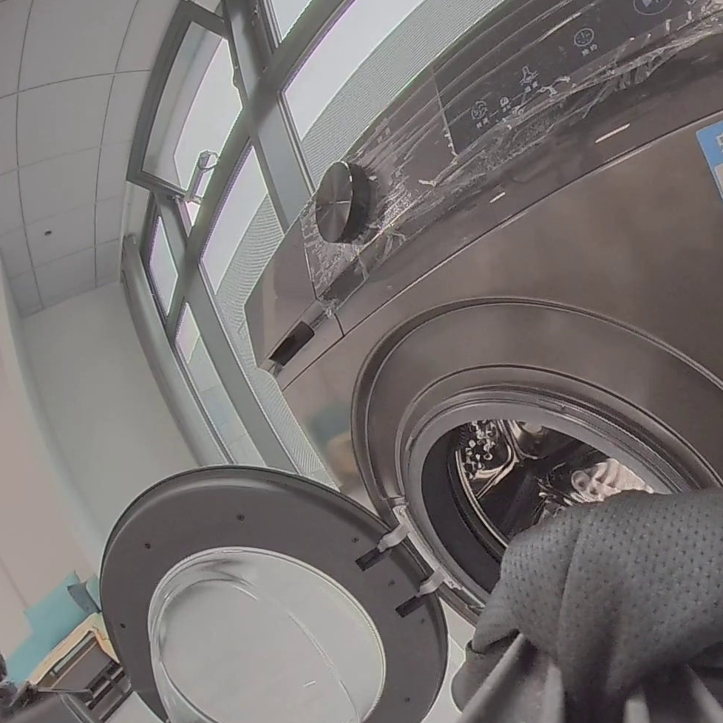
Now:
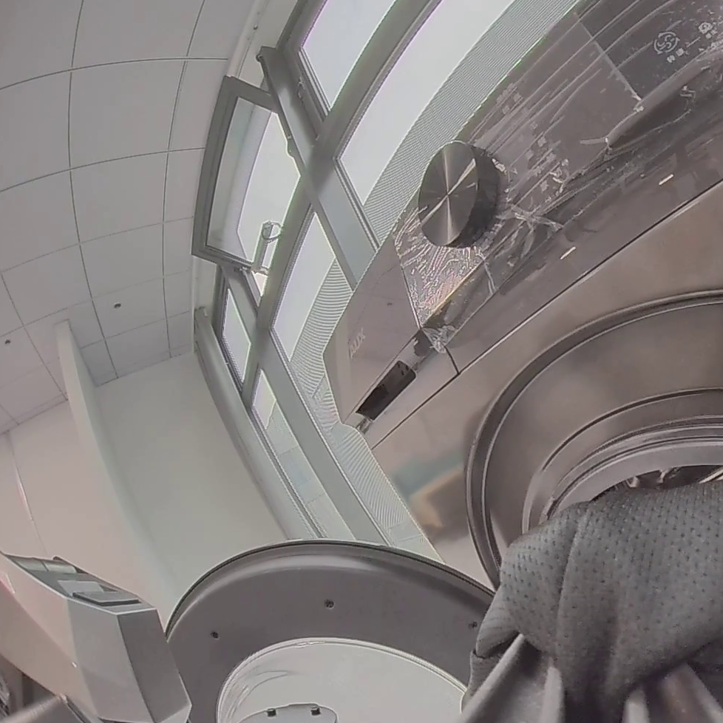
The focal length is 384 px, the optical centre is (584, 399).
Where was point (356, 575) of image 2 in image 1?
[263, 494]
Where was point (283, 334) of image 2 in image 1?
[211, 267]
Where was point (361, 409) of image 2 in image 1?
[274, 355]
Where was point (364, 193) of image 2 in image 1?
[303, 130]
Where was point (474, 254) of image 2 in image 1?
[352, 249]
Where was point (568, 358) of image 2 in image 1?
[417, 333]
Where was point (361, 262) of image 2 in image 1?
[293, 202]
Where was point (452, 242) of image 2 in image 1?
[336, 239]
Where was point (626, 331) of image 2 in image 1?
[452, 318]
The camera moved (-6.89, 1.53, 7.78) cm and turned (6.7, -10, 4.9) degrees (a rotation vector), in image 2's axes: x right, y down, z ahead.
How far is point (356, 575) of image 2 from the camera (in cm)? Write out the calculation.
Same point in image 1: (263, 494)
Lens distortion: too large to triangulate
Estimated depth ≈ 27.9 cm
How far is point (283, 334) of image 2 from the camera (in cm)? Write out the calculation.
Same point in image 1: (211, 267)
Lens distortion: too large to triangulate
Estimated depth ≈ 218.2 cm
